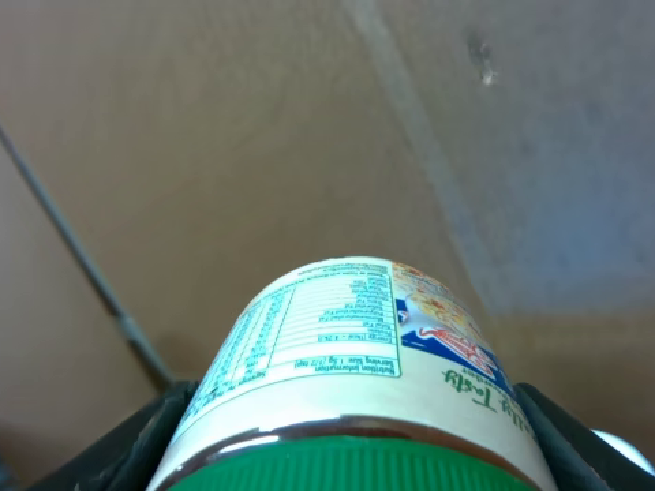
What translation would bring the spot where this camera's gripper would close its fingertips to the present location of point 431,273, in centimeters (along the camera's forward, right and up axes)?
(13.2, 4.8, 2.0)

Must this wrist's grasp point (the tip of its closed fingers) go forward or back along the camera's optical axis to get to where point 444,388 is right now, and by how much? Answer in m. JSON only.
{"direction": "back", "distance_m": 0.028}

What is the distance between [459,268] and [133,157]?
0.311 metres

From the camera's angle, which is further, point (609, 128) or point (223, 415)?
point (609, 128)

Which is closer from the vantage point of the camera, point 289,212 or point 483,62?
point 483,62

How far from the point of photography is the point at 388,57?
18.7 centimetres

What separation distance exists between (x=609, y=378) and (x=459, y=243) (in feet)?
0.288

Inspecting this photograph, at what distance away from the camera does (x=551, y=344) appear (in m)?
0.197

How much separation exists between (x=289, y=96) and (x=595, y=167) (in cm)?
15.3

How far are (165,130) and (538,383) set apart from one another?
302mm

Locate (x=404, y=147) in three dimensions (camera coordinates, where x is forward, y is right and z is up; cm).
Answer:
(20.3, 3.6, 4.5)

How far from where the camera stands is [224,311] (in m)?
0.418

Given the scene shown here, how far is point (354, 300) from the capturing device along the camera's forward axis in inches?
3.31

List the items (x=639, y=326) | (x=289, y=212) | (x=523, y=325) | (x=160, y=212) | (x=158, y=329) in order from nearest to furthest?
(x=639, y=326)
(x=523, y=325)
(x=289, y=212)
(x=160, y=212)
(x=158, y=329)

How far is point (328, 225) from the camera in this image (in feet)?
0.868

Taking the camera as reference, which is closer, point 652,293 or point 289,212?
point 652,293

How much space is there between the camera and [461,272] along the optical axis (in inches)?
8.39

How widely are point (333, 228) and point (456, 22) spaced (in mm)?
133

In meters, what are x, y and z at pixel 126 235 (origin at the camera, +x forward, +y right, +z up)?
(0.490, -0.215, 0.011)

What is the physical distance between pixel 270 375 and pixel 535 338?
17.1 centimetres

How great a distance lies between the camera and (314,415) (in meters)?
0.061

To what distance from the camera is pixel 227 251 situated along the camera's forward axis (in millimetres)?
363

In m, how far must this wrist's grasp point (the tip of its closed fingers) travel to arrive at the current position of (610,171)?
0.123

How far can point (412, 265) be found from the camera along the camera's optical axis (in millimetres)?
233

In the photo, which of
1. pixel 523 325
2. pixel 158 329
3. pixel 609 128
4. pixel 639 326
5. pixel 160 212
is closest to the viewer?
pixel 609 128

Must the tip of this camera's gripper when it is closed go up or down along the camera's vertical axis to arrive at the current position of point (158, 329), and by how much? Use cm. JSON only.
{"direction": "down", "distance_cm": 6.9}

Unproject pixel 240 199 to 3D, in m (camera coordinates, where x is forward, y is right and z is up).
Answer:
(0.315, -0.060, 0.032)
